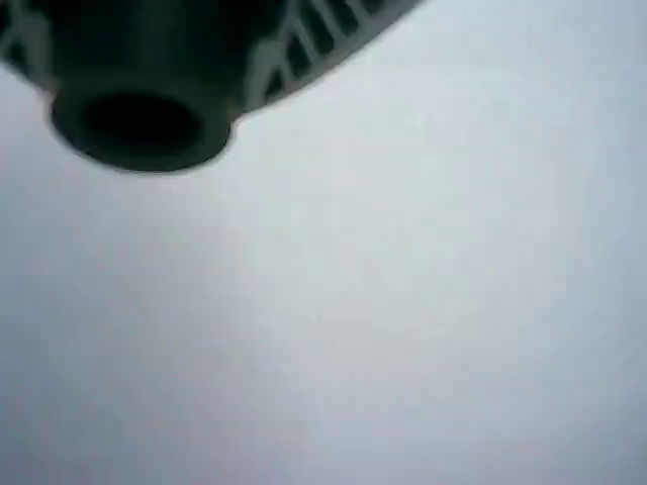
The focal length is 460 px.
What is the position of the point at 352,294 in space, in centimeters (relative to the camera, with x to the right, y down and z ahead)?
(1.4, 2.4, 18.3)

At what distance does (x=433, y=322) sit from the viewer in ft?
0.63

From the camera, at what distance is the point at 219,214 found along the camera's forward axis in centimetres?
16.3

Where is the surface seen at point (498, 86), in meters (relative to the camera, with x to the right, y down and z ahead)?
(0.060, -0.049, 0.153)

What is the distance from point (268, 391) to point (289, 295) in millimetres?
49

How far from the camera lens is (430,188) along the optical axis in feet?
0.55

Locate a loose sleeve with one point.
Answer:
[143,125]

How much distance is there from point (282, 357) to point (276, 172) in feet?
0.26

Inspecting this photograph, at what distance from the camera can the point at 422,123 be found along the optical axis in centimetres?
15.7

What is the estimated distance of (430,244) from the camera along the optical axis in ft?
0.58

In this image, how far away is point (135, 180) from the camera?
0.509ft

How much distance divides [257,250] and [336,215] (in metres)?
0.03

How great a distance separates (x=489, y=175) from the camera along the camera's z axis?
16.7 centimetres

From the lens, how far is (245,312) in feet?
0.60

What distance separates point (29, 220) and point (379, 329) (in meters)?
0.14
